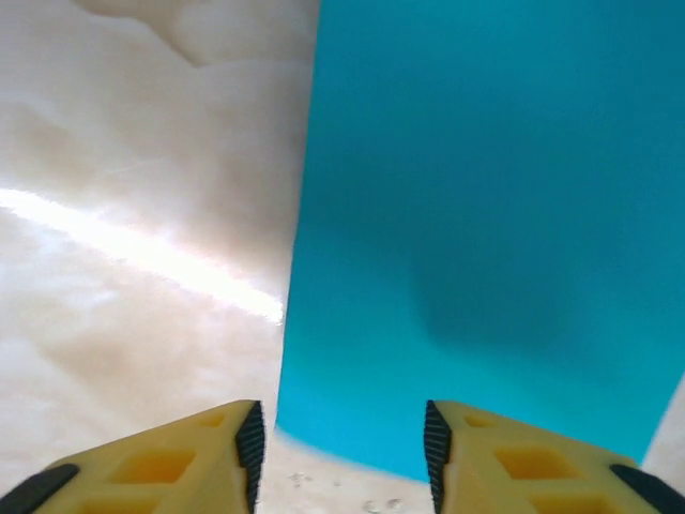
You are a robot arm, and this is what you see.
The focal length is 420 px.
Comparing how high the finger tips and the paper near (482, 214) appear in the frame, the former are lower.
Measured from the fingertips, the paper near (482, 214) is 7.5cm away.
